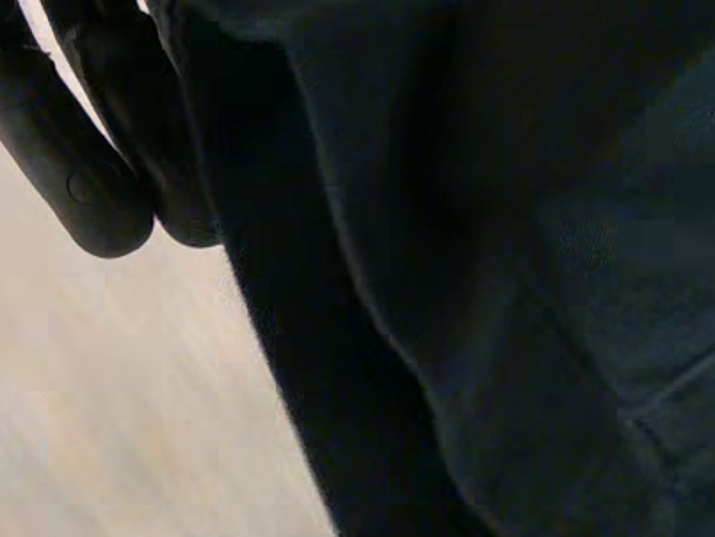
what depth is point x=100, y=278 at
approx. 16.5 inches
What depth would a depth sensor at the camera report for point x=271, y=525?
approx. 21.4 inches
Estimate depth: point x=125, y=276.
approx. 17.4 inches
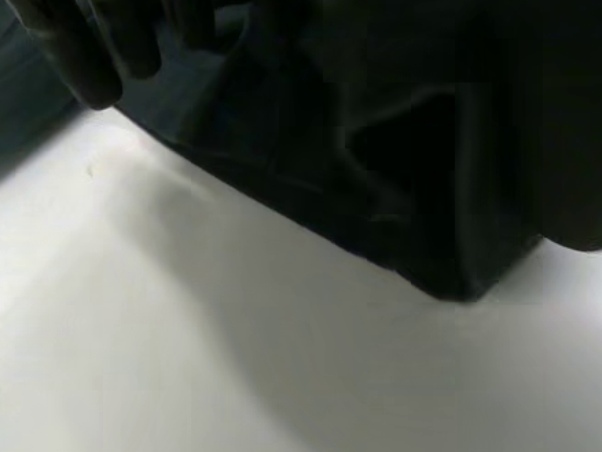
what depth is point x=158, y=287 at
approx. 6.9 inches
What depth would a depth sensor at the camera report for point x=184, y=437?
approx. 5.7 inches
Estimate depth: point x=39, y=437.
approx. 6.4 inches
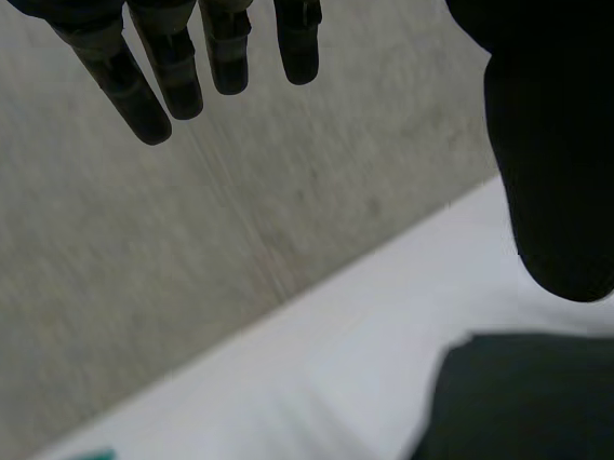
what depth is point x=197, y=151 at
approx. 24.6 inches
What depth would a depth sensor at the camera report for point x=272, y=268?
approx. 27.0 inches
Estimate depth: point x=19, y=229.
approx. 21.7 inches
